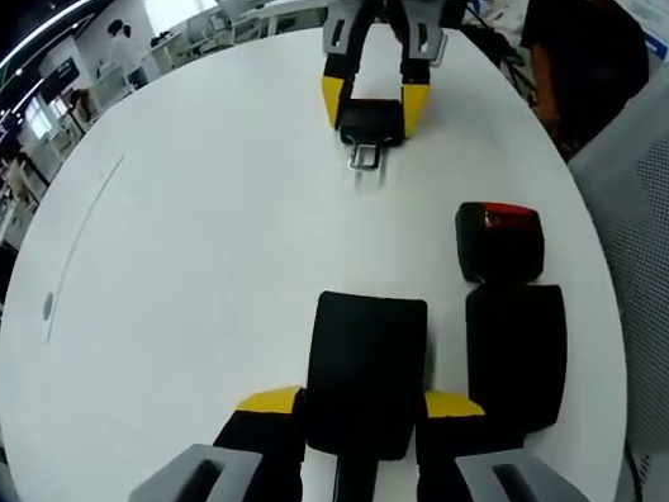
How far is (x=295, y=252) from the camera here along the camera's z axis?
178mm

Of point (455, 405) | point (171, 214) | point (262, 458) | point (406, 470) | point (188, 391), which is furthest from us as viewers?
point (171, 214)

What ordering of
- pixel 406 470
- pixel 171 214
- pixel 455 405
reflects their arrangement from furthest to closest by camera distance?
pixel 171 214 → pixel 406 470 → pixel 455 405

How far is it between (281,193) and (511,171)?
0.19m

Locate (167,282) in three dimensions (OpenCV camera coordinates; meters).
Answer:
(-0.133, 0.023, 0.184)

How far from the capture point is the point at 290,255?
178 mm

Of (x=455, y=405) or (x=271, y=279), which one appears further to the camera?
(x=271, y=279)

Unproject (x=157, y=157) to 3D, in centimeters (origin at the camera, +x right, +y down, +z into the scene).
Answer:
(-22.8, -11.9, 27.6)

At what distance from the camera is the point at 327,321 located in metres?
0.11

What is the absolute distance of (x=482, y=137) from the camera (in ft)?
0.69

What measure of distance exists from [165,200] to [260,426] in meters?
0.24

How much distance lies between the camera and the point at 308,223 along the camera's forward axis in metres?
0.19

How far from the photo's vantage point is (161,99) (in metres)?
0.40

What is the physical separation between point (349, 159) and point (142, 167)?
272 millimetres

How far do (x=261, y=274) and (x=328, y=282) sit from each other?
0.05m

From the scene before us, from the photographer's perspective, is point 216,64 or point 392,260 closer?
point 392,260

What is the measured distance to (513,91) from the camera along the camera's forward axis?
0.25 meters

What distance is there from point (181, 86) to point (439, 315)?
58.6 cm

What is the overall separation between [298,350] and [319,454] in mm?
62

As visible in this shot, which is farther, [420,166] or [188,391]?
[420,166]

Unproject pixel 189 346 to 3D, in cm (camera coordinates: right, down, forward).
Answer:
(-10.0, 6.4, 15.7)

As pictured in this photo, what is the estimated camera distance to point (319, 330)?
112 millimetres

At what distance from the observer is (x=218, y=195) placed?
0.22 meters
